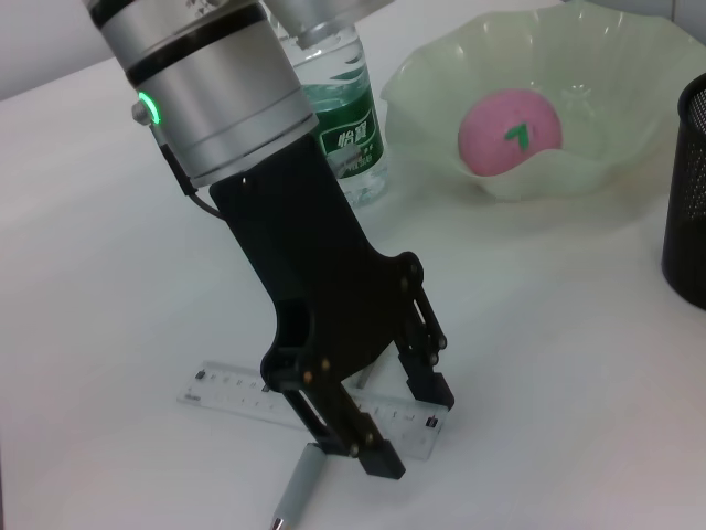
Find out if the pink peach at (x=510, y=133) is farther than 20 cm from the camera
yes
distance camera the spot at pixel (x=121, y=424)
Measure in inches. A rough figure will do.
~15 in
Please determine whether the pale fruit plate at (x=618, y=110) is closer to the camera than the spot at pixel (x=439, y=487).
no
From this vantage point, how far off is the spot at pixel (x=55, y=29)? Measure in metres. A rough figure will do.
~0.78 m
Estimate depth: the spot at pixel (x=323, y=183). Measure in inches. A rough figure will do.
~9 in
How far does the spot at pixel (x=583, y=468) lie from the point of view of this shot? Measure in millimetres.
~304 mm
